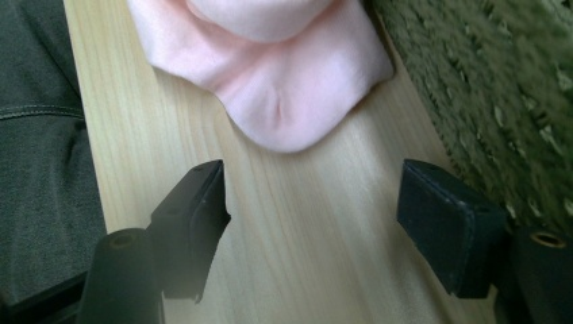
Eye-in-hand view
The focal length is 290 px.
1. distance camera the grey trouser leg at (42, 154)
(in metres) A rough figure will do.
0.26 m
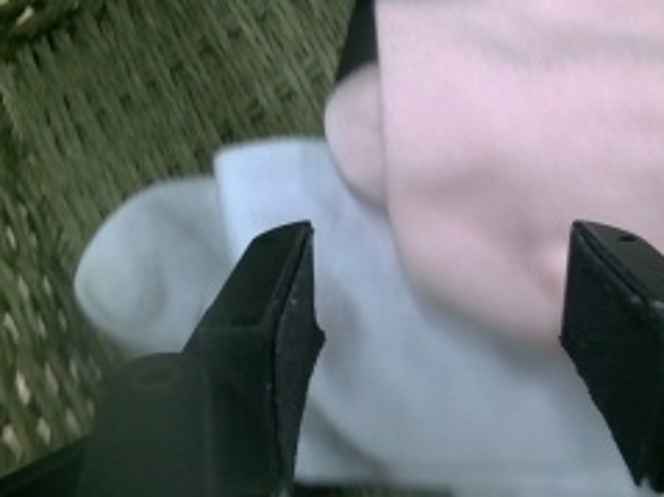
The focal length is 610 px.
2. distance camera the pink sock at (579, 134)
(in metres) A rough figure will do.
0.12 m
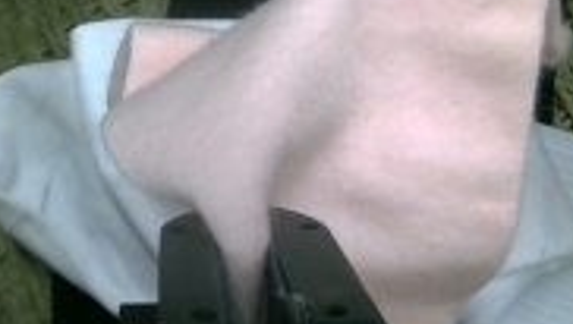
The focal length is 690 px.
3. distance camera pixel (36, 121)
(in metres) A rough figure will do.
0.20 m
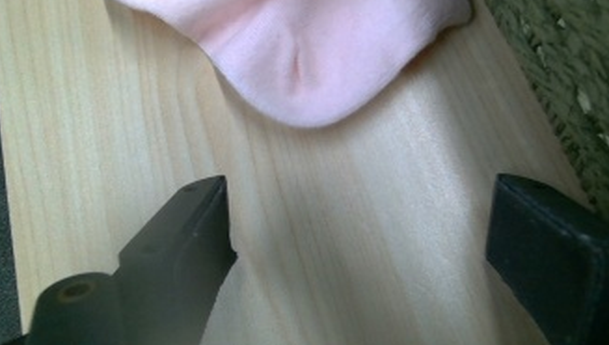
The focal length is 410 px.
4. distance camera the pink cloth at (302, 38)
(in metres) A rough figure will do.
0.12 m
